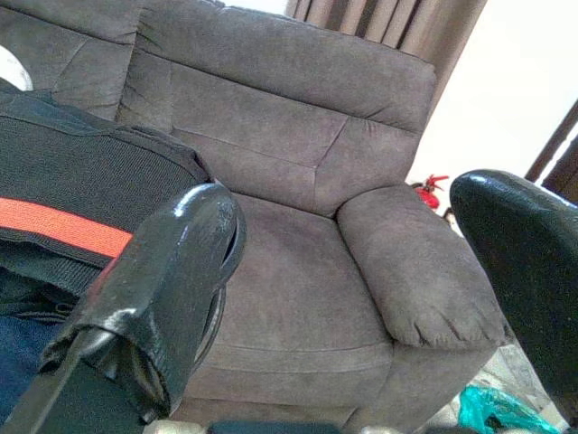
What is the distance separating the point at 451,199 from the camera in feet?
0.341

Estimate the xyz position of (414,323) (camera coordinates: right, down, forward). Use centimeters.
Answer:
(24.4, 21.2, 71.0)

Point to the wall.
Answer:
(506, 81)

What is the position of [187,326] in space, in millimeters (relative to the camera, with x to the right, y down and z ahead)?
(-19, 22, 70)

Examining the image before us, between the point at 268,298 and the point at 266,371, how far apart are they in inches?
5.19

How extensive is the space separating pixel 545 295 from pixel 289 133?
38.61 inches

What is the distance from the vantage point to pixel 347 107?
1.058 metres

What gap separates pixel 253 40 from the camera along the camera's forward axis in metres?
0.981

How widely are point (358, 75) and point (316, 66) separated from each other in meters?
0.125

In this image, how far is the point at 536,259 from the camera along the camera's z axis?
0.236 feet

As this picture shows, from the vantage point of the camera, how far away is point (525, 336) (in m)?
0.077

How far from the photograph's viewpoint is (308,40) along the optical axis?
1.009m

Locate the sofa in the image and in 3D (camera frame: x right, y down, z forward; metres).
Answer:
(299, 117), at (0.028, -0.270, 1.030)

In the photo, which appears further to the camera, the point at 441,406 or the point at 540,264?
the point at 441,406

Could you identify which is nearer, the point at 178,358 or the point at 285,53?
the point at 178,358

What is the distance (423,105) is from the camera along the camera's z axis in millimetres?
1101

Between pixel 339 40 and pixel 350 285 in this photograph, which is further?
pixel 339 40

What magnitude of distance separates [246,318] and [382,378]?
320mm

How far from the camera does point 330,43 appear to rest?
102.2 centimetres
